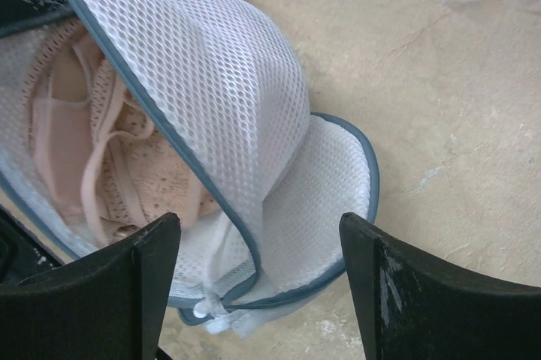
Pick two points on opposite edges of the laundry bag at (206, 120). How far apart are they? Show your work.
Real span ≈ 18.1 cm
Edges: (54, 242), (293, 51)
Span in the image = √((293 − 54)² + (242 − 51)²) = 306 px
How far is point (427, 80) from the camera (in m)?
0.23
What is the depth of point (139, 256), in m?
0.10
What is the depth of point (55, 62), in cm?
17.8
